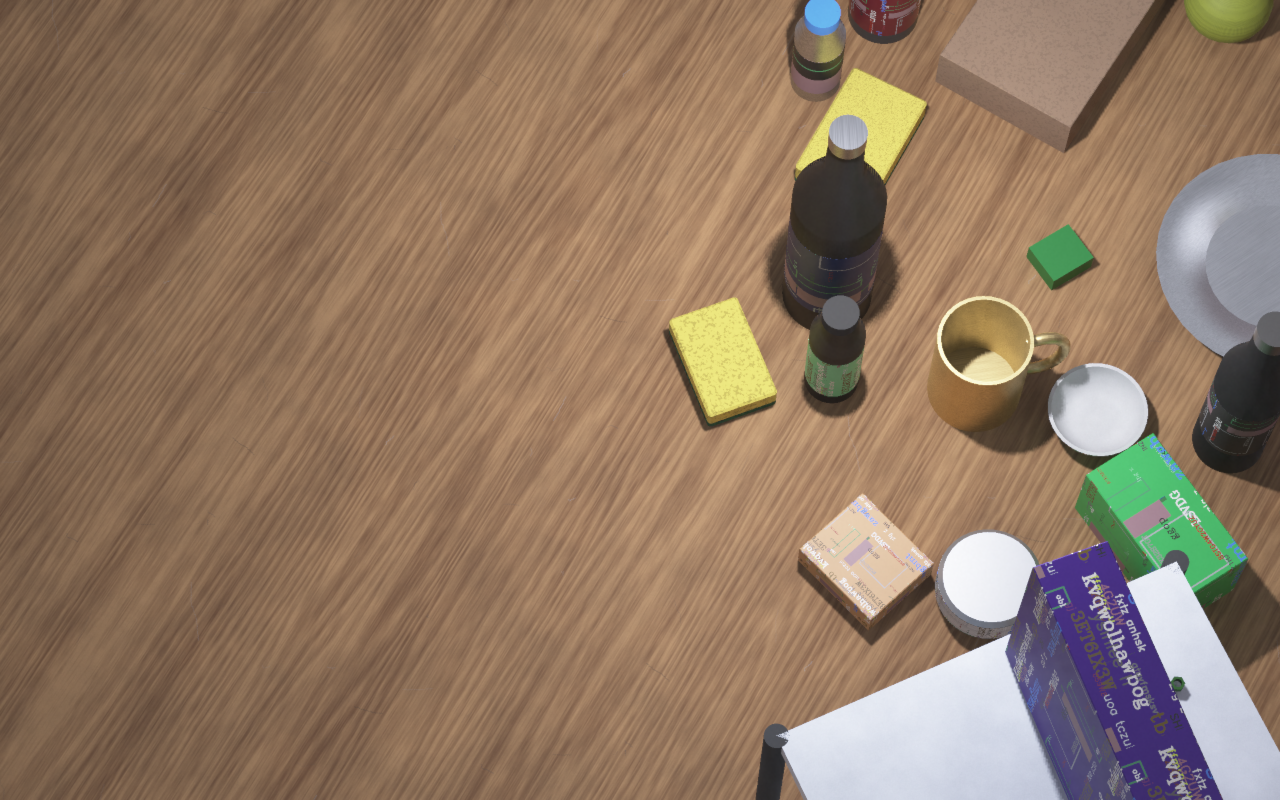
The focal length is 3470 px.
Between the box @ <1159, 520> and the bowl @ <1097, 409>, how far is it?
(A) 0.2 ft
(B) 0.5 ft
(C) 1.0 ft
(D) 0.1 ft
Answer:
B
Camera-to-box @ <1159, 520> range?
(A) 22.1 ft
(B) 9.1 ft
(C) 5.9 ft
(D) 14.2 ft
Answer:
B
Tell me the distance between the camera and the bottle @ <834, 226>.
(A) 18.4 ft
(B) 9.0 ft
Answer:
B
